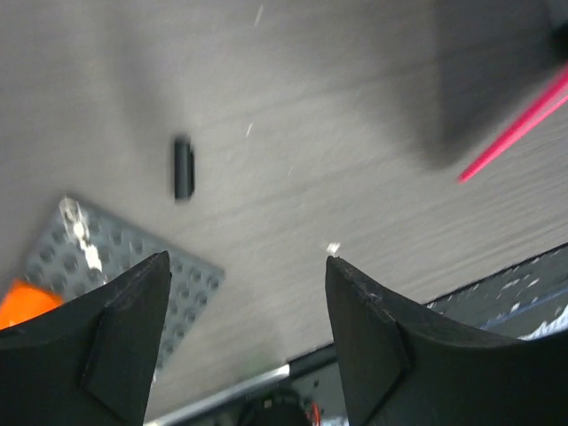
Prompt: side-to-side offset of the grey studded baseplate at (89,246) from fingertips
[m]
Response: Left 0.106 m

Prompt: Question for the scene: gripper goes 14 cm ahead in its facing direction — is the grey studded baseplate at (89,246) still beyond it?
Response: No

